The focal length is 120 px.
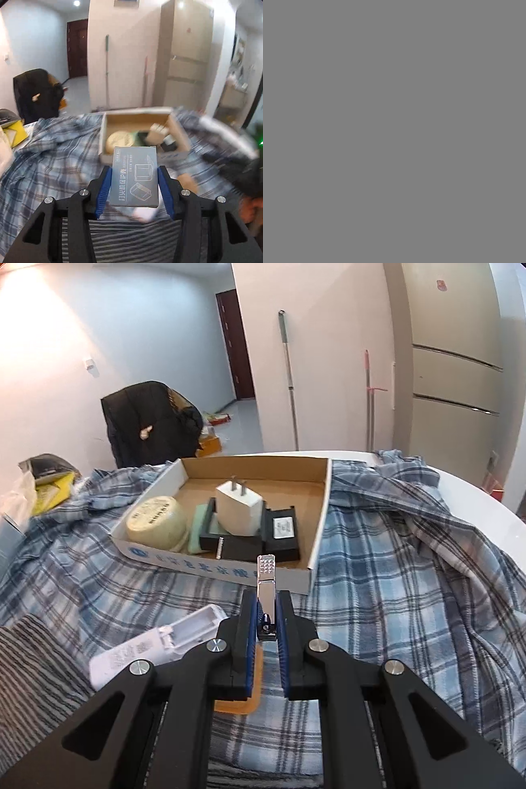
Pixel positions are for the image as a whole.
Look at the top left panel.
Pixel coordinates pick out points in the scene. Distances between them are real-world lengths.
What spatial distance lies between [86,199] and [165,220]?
19.0cm

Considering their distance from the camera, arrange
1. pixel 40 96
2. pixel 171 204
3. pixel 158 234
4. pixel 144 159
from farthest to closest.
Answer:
pixel 40 96 → pixel 158 234 → pixel 144 159 → pixel 171 204

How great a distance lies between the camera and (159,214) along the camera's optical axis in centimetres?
21.0

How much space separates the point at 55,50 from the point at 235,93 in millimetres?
4251

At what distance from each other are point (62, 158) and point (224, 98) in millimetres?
2180

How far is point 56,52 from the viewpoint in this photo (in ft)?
8.203

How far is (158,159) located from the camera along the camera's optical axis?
31.7cm

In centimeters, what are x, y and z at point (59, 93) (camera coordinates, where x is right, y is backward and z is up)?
(-84.7, -124.3, 45.1)

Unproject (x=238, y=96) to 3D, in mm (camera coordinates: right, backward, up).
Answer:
(1849, -1503, 644)

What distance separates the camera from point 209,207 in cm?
5.8

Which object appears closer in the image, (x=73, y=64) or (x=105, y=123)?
(x=105, y=123)

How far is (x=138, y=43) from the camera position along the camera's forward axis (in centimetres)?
136.1

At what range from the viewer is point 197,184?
26.8 cm

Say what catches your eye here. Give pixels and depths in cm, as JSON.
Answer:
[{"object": "grey carton", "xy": [135, 176], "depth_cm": 11.8}]

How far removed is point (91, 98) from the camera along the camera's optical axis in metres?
1.780

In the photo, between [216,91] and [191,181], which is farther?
[216,91]

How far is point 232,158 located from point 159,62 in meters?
1.586

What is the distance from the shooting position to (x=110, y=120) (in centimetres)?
44.0
